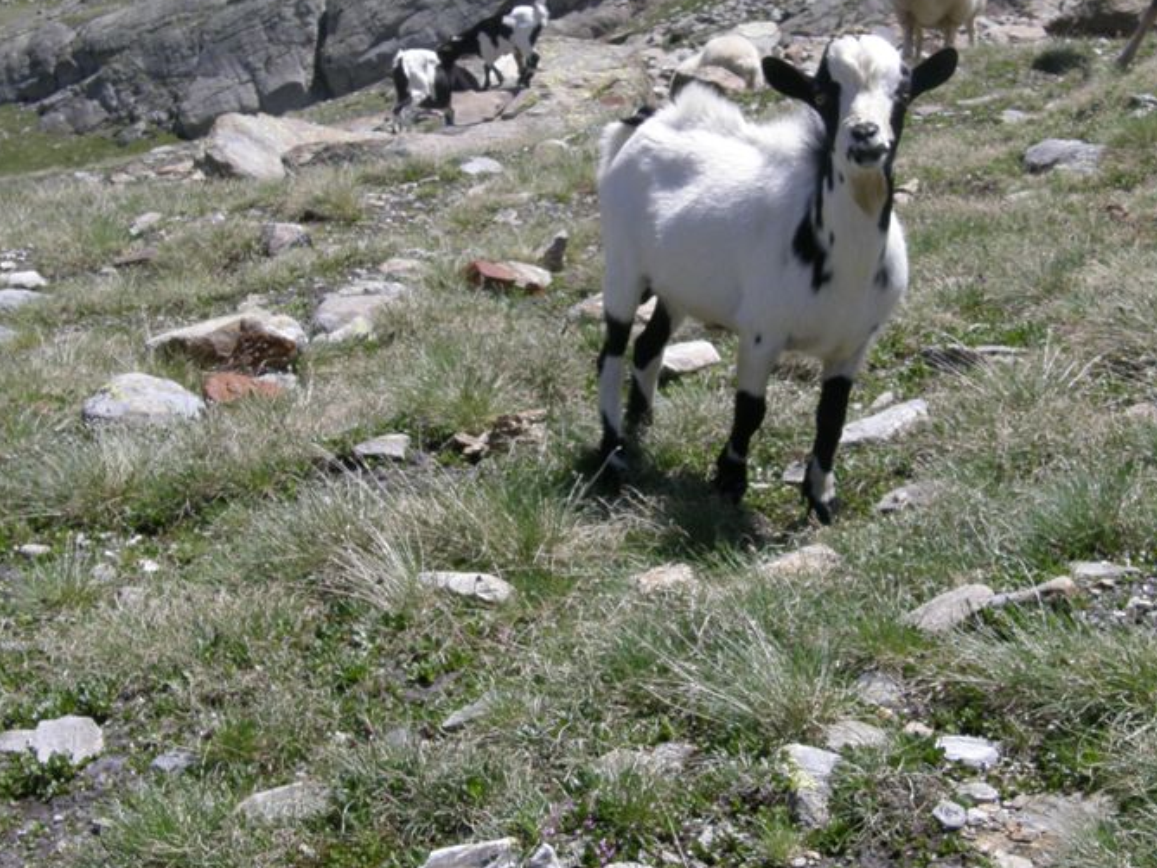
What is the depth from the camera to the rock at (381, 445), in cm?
643.8
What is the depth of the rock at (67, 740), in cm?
396.9
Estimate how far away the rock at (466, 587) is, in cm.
474.2
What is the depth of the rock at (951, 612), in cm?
410.2
